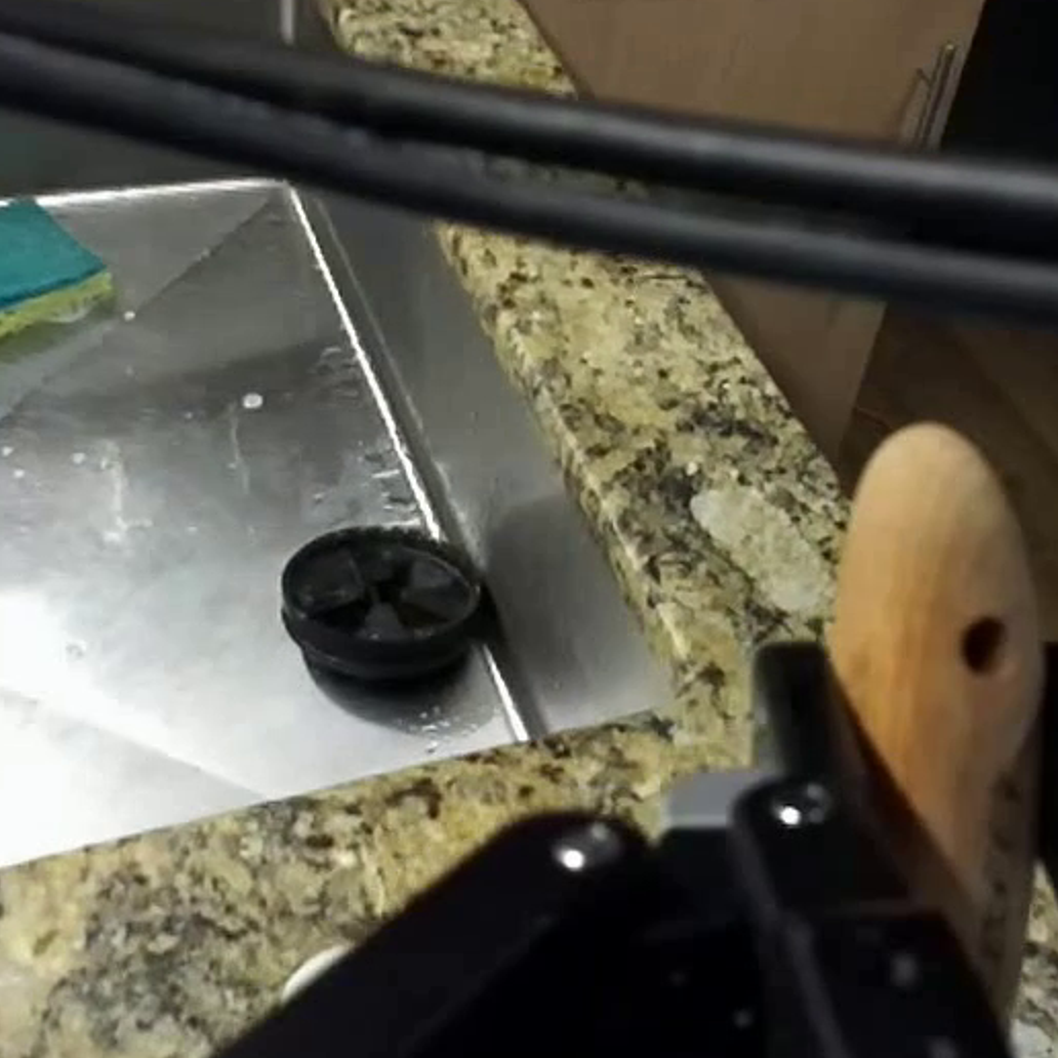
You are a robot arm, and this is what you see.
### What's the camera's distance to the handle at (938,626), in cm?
15.3 centimetres

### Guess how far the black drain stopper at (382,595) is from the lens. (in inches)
25.3 inches

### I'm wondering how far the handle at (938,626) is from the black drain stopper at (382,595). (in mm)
513 millimetres

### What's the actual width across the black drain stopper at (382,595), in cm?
8.4 centimetres

